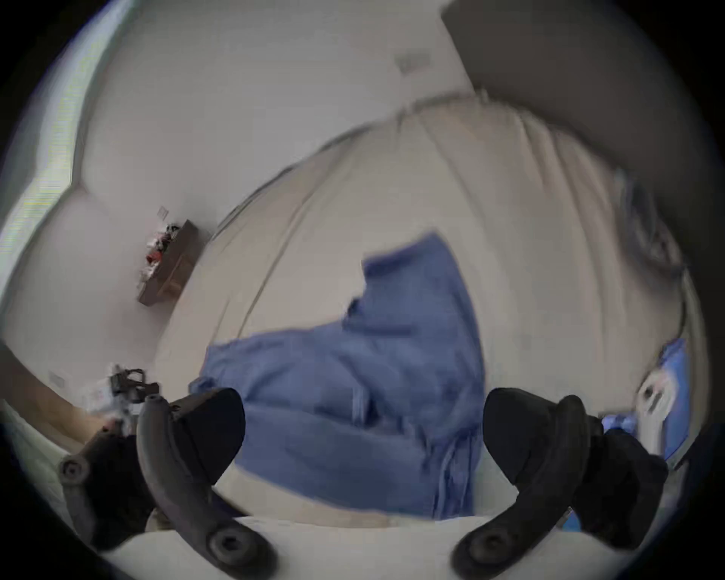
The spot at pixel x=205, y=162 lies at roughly 102 cm from the camera.
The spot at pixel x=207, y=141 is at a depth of 91 cm.
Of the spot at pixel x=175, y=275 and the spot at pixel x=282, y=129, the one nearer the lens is the spot at pixel x=282, y=129.
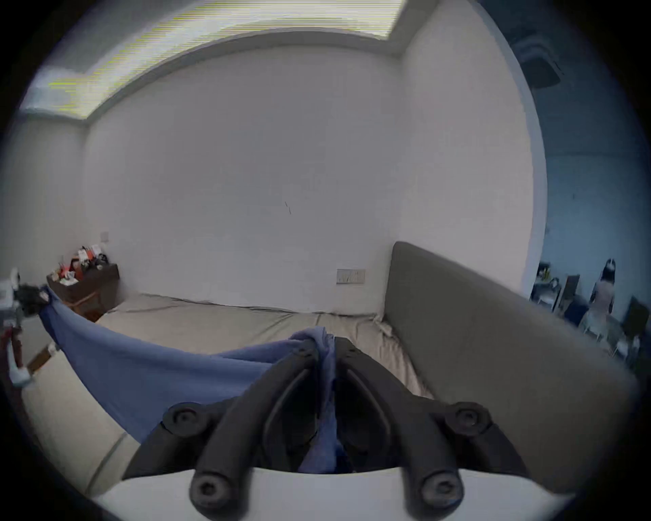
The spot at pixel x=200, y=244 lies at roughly 110 cm from the camera.
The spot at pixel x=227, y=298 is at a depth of 121 cm.
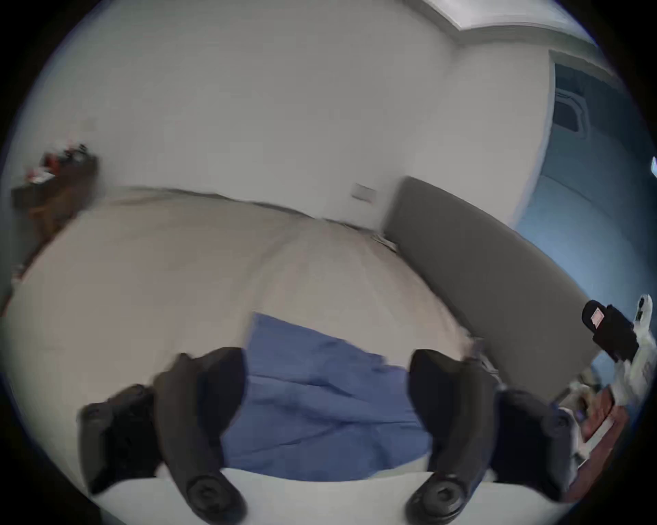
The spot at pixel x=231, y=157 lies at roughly 96 cm from the camera.
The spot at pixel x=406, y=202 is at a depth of 126 cm.
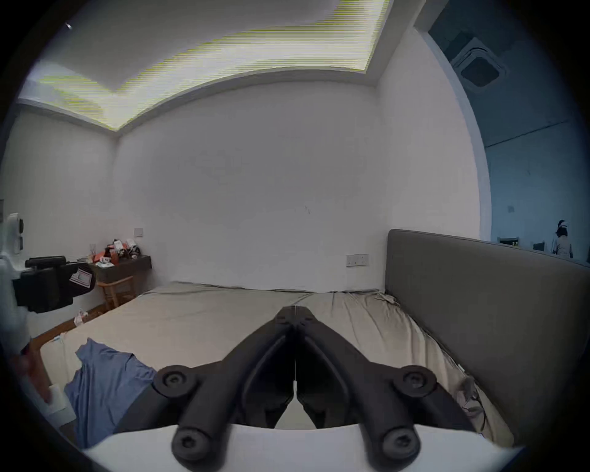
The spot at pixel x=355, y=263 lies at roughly 134 cm from the camera.
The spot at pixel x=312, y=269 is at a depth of 136 cm.
